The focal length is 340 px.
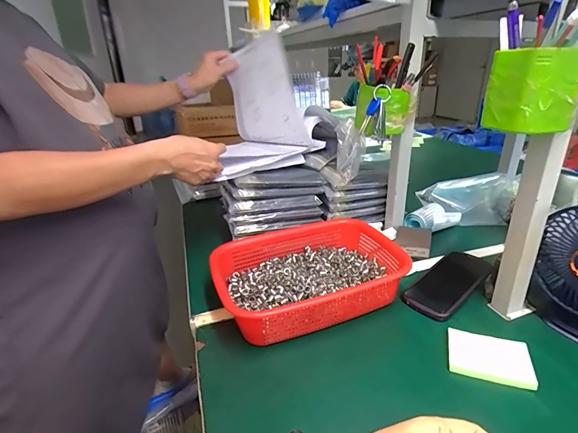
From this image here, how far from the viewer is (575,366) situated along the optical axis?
1.335 ft

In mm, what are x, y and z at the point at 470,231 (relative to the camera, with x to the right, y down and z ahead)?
(435, 35, 781)

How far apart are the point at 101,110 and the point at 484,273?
2.408 feet

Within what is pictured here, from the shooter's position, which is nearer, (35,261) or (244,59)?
(35,261)

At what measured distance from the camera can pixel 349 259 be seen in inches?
23.63

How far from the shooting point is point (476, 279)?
53.9 cm

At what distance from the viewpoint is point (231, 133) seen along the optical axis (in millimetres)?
1473

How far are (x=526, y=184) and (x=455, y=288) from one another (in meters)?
0.196

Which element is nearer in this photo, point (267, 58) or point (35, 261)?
point (35, 261)

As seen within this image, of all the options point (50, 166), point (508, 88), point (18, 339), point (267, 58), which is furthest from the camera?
point (267, 58)

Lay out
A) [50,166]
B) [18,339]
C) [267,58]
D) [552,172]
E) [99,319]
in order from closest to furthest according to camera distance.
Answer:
1. [552,172]
2. [50,166]
3. [18,339]
4. [99,319]
5. [267,58]

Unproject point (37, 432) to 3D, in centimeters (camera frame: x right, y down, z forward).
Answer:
(-39.4, 34.3, 57.7)

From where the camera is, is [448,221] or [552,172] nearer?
[552,172]

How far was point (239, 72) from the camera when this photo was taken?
85.4cm

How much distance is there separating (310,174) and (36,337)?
1.743ft

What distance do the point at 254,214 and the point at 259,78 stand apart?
1.108 ft

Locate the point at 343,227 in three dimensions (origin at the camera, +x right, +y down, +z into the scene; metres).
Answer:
(0.107, 0.020, 0.651)

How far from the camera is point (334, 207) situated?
0.711 metres

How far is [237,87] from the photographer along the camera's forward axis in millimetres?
848

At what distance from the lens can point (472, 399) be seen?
37.5 centimetres

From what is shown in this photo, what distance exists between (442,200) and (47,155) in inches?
30.80

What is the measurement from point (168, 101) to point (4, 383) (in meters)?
0.640

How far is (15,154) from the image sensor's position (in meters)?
0.438
